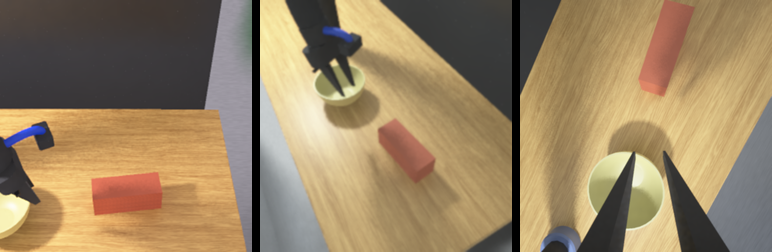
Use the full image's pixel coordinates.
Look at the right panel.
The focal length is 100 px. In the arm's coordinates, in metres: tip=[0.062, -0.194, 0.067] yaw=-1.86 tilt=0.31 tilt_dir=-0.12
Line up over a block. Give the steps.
Block: pixel (665, 46)
Where the gripper would land: (651, 141)
Offset right in the picture ≈ 0.032 m
Offset up in the picture ≈ 0.174 m
Picture right, in the arm's axes = (cos(yaw), sin(yaw)) = (cos(-1.86), sin(-1.86)) = (-0.285, -0.958)
Picture up, in the arm's axes = (-sin(yaw), cos(yaw)) = (0.958, -0.285)
Move = offset right * picture right + offset up * picture up = 0.032 * (-0.285, -0.958) + 0.174 * (0.958, -0.285) = (0.158, -0.080) m
New position = tip + move = (0.062, -0.194) + (0.158, -0.080) = (0.220, -0.274) m
Length of the move = sqrt(0.158^2 + (-0.080)^2) = 0.177 m
Lined up to begin with (within 0.02 m)? 0.177 >= 0.02, so no
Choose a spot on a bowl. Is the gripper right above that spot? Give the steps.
Bowl: pixel (642, 188)
Where the gripper would land: (651, 141)
Offset right in the picture ≈ -0.024 m
Offset up in the picture ≈ -0.106 m
Picture right, in the arm's axes = (cos(yaw), sin(yaw)) = (cos(-1.86), sin(-1.86)) = (-0.285, -0.958)
Picture up, in the arm's axes = (-sin(yaw), cos(yaw)) = (0.958, -0.285)
Move = offset right * picture right + offset up * picture up = -0.024 * (-0.285, -0.958) + (-0.106) * (0.958, -0.285) = (-0.095, 0.053) m
New position = tip + move = (0.062, -0.194) + (-0.095, 0.053) = (-0.033, -0.141) m
Length of the move = sqrt((-0.095)^2 + 0.053^2) = 0.109 m
Lined up (within 0.02 m)? 0.109 >= 0.02, so no
